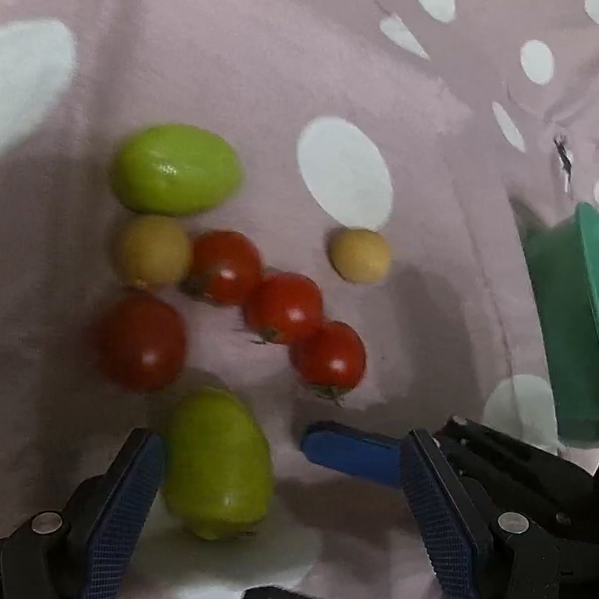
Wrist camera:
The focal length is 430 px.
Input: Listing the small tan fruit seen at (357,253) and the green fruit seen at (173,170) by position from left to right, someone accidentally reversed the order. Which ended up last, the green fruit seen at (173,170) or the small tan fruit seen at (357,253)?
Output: the green fruit
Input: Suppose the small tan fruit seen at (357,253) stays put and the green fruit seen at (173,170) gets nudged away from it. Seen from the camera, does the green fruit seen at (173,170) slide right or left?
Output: left
